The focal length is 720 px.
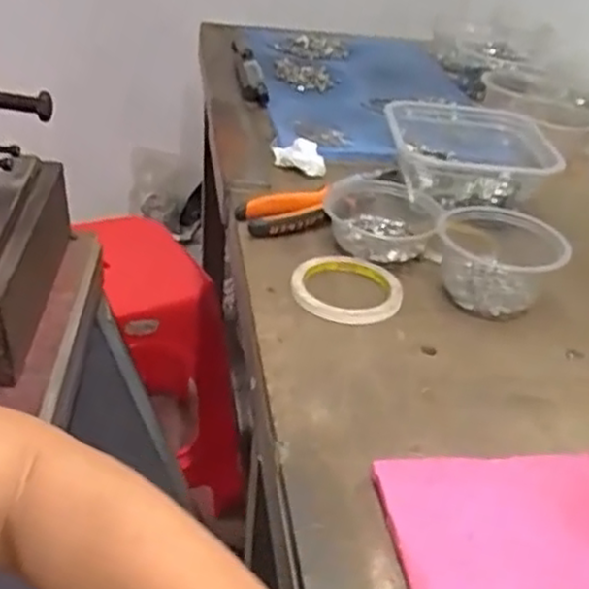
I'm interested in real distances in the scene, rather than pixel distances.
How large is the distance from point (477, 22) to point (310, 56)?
263 mm

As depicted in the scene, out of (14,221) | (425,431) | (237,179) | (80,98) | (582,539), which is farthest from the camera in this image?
(80,98)

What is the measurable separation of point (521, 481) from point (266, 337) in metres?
0.231

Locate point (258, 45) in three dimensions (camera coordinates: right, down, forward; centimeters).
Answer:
(-5.3, -37.7, 118.4)

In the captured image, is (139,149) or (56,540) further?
(139,149)

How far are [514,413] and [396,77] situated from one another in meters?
0.706

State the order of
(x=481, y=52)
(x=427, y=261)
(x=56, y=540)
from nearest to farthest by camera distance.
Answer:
(x=56, y=540)
(x=427, y=261)
(x=481, y=52)

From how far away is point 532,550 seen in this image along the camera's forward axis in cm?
40.3

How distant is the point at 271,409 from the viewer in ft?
1.670

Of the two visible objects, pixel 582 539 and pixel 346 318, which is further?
pixel 346 318

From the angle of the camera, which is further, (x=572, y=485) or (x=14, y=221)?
(x=14, y=221)

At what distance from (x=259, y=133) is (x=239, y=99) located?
9.9 centimetres

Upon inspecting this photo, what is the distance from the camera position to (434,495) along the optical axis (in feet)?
1.434

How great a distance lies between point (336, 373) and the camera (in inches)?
21.49

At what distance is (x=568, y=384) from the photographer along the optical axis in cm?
57.0

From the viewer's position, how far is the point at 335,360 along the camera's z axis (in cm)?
56.1

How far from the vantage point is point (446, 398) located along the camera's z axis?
0.538 metres

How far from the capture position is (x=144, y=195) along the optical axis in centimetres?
179.7

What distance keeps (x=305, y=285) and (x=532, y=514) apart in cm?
28.7

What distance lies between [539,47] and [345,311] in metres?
0.730

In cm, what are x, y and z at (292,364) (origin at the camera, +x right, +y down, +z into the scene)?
(-0.1, 5.5, 55.5)

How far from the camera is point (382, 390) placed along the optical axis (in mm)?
539

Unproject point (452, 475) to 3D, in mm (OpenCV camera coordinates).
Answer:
(103, 118, 452)
